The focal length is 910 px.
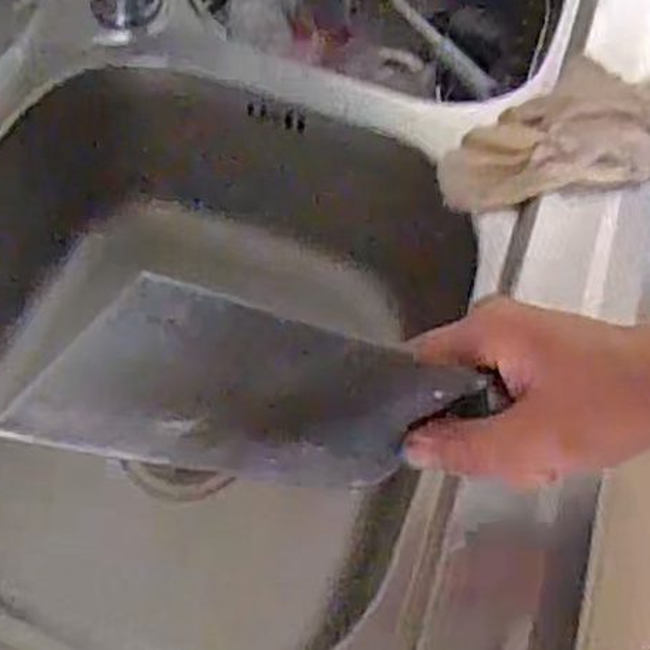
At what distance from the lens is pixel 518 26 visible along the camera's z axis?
84.5 cm

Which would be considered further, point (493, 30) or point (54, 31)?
point (493, 30)

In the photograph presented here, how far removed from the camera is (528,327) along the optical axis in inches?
13.72

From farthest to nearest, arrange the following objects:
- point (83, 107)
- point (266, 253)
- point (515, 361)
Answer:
1. point (266, 253)
2. point (83, 107)
3. point (515, 361)

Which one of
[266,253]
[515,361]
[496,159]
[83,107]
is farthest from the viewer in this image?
[266,253]

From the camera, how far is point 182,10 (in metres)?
0.655

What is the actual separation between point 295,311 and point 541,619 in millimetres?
369

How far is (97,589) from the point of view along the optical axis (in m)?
0.636

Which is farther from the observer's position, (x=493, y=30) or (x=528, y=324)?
(x=493, y=30)

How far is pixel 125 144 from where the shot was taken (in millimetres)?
711

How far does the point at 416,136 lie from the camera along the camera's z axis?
62.7 centimetres

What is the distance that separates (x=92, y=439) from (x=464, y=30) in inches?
26.39

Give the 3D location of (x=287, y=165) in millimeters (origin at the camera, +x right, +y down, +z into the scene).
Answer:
(-30, -128, 712)

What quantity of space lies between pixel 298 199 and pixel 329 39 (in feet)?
0.543

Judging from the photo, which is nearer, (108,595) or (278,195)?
(108,595)

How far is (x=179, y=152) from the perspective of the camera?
715 mm

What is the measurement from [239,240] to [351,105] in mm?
196

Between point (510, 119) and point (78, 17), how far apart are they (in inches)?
12.47

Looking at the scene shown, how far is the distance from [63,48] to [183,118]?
4.20 inches

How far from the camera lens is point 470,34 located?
84.4cm

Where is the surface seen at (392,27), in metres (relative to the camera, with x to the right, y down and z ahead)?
(0.063, -0.274, 0.813)

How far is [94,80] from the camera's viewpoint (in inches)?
25.65

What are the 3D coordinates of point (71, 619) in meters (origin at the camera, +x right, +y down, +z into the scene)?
(-0.170, 0.194, 0.627)
